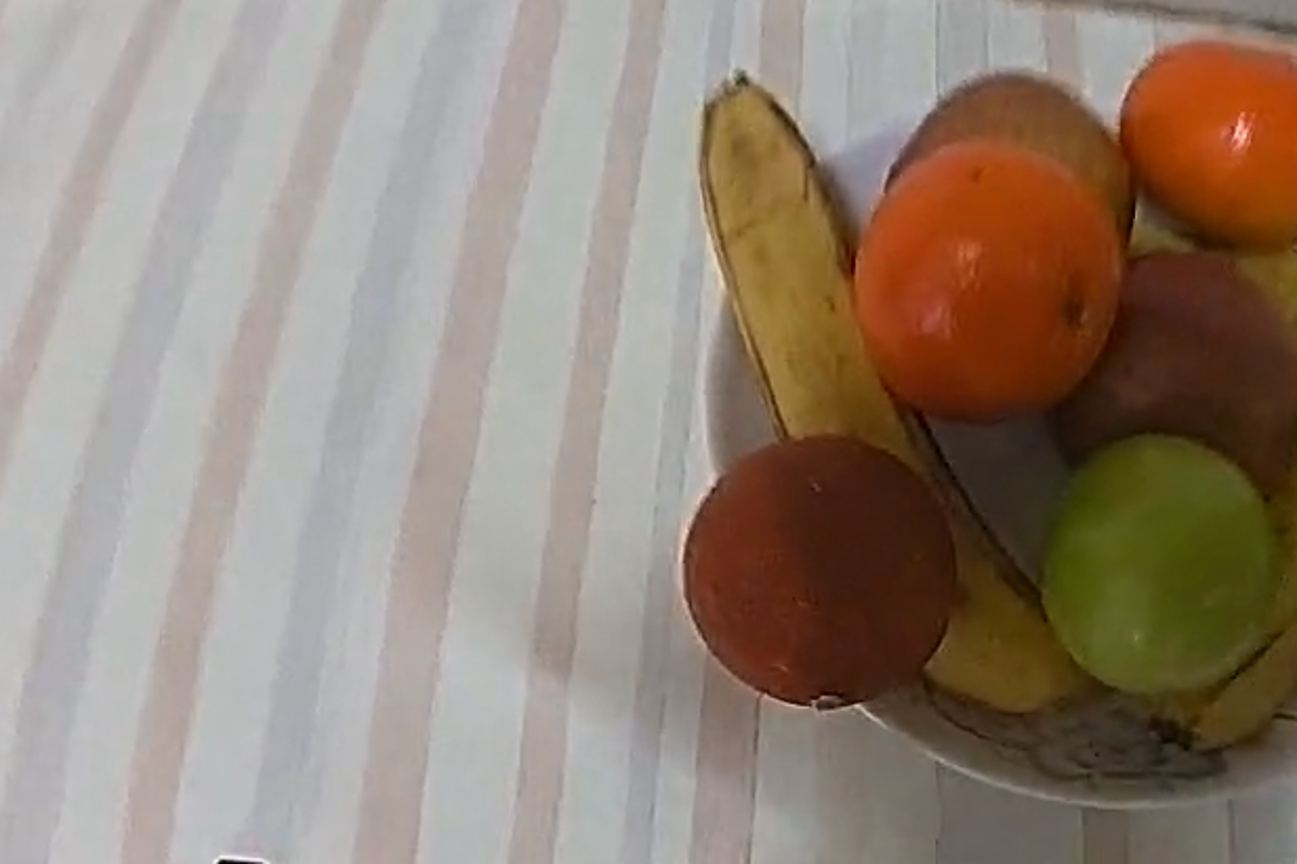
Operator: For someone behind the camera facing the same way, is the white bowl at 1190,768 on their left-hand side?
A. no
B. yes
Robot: A.
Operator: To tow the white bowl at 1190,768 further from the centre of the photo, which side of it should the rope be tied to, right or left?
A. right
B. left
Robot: A.
